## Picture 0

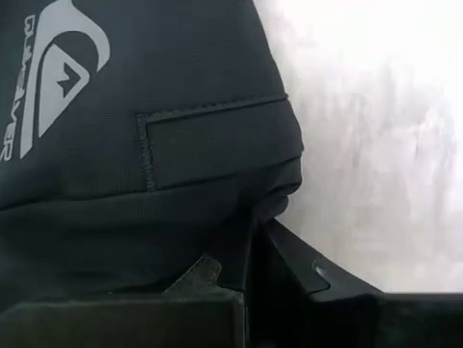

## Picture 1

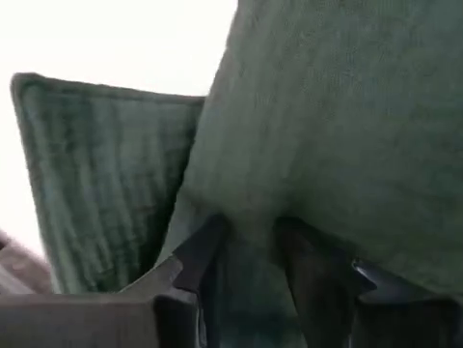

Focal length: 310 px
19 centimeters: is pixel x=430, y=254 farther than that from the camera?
no

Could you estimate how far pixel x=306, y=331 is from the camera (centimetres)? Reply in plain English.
It's about 8.3 centimeters away.

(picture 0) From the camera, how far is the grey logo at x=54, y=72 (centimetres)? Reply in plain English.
About 11.0 centimeters from the camera.

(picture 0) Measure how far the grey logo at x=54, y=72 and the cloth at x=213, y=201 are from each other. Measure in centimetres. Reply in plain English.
Around 7.3 centimeters, point to point.

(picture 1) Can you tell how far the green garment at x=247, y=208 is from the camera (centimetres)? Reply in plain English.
10.6 centimeters from the camera.

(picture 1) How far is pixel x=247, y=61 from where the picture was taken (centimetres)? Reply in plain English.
Depth: 9.1 centimeters.

